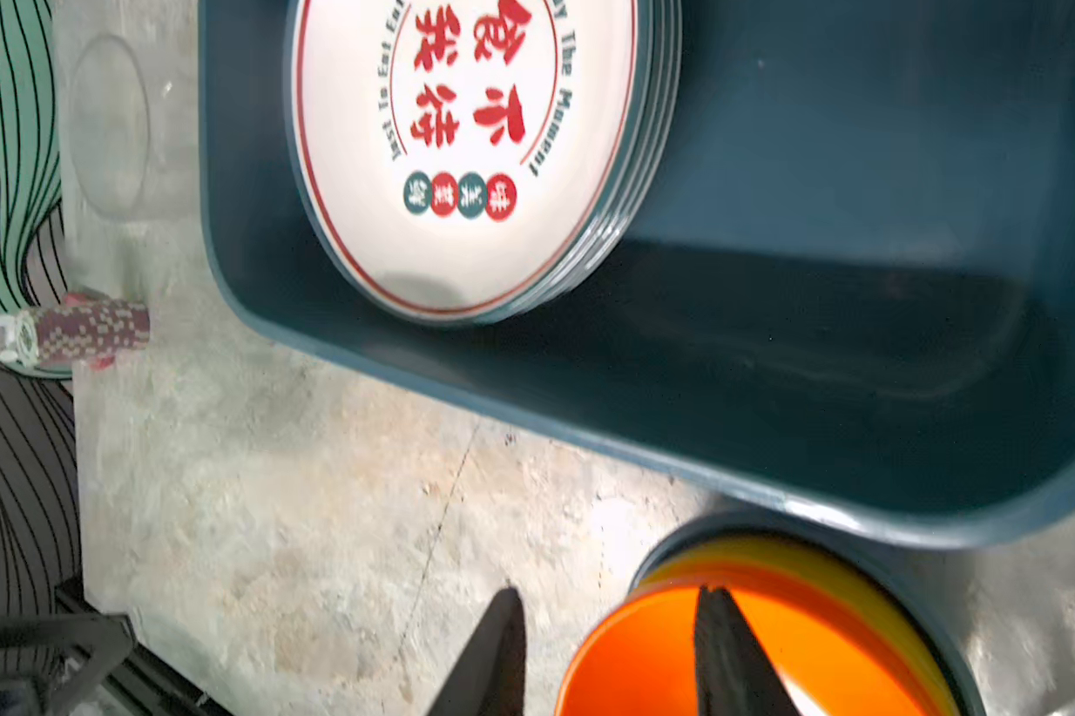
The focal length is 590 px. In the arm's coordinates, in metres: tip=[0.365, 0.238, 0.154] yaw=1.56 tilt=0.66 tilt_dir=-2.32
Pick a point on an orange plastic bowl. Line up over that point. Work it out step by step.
Orange plastic bowl: pixel (626, 712)
Where the gripper would land: (738, 470)
Offset right in the picture ≈ -0.032 m
Offset up in the picture ≈ -0.071 m
Picture right, in the arm's axes = (cos(yaw), sin(yaw)) = (cos(1.56), sin(1.56)) = (0.011, 1.000)
Picture up, in the arm's axes = (-sin(yaw), cos(yaw)) = (-1.000, 0.011)
Move = offset right × picture right + offset up × picture up = -0.032 × (0.011, 1.000) + (-0.071) × (-1.000, 0.011) = (0.071, -0.033) m
New position = tip + move = (0.365, 0.238) + (0.071, -0.033) = (0.436, 0.205) m
Length of the move = √(0.071² + (-0.033)²) = 0.078 m
Lined up to begin with (within 0.02 m)? 0.078 ≥ 0.02, so no
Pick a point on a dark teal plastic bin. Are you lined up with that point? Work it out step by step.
Dark teal plastic bin: pixel (876, 330)
Where the gripper would land: (738, 470)
Offset right in the picture ≈ 0.029 m
Offset up in the picture ≈ 0.031 m
Picture right, in the arm's axes = (cos(yaw), sin(yaw)) = (cos(1.56), sin(1.56)) = (0.011, 1.000)
Picture up, in the arm's axes = (-sin(yaw), cos(yaw)) = (-1.000, 0.011)
Move = offset right × picture right + offset up × picture up = 0.029 × (0.011, 1.000) + 0.031 × (-1.000, 0.011) = (-0.031, 0.029) m
New position = tip + move = (0.365, 0.238) + (-0.031, 0.029) = (0.334, 0.267) m
Length of the move = √((-0.031)² + 0.029²) = 0.042 m
Lined up (within 0.02 m)? 0.042 ≥ 0.02, so no
